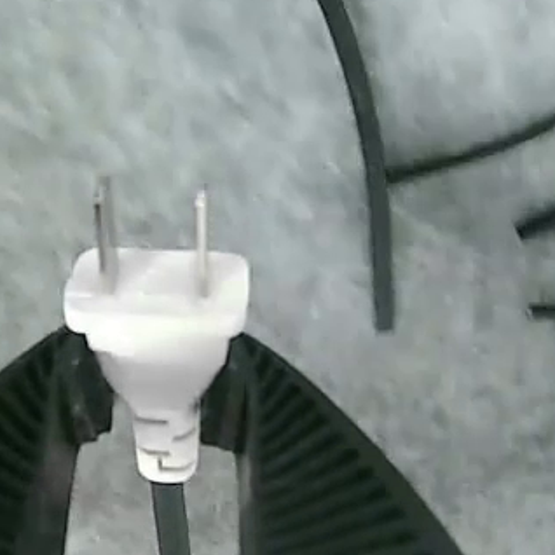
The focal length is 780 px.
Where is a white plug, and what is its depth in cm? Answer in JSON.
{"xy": [156, 304], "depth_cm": 11.0}
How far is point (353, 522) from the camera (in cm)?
8.9
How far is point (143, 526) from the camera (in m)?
0.270
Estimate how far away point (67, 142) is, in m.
0.206
